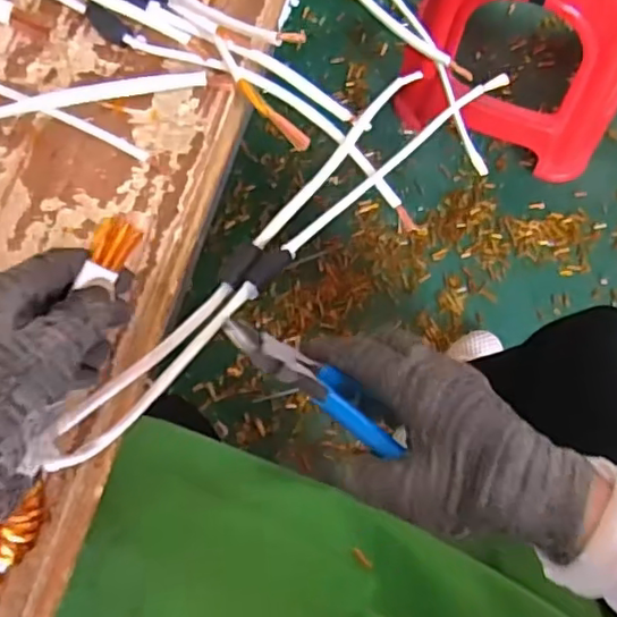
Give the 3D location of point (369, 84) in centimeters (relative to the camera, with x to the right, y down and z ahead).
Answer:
(11.7, -42.9, 128.8)

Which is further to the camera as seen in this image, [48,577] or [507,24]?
[507,24]

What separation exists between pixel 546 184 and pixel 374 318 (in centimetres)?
39.8

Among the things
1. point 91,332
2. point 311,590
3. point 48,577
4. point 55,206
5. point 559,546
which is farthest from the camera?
point 311,590

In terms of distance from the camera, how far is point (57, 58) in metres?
0.493

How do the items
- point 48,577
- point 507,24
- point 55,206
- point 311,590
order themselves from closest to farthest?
point 48,577 < point 55,206 < point 311,590 < point 507,24

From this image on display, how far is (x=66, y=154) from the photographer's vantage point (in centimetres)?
47.1

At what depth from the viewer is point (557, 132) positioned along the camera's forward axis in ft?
3.674

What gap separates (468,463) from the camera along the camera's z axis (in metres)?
0.311

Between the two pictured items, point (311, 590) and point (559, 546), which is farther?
point (311, 590)

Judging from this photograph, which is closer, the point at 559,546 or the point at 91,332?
the point at 559,546

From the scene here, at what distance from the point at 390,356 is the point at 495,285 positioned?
0.883m

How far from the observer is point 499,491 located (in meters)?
0.307

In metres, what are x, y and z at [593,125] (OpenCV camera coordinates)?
(0.478, -0.307, 1.109)

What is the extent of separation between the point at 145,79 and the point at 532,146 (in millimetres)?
866

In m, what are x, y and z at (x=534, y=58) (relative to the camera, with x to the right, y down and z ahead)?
(0.449, -0.496, 1.312)

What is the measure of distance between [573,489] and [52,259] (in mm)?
274

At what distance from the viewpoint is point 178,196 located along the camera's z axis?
1.514 ft

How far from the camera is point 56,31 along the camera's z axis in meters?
0.499

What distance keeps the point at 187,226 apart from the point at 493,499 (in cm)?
26.7

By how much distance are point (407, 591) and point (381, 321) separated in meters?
0.639

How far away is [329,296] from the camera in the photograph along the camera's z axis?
118.2 centimetres

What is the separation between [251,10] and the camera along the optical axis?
0.498m
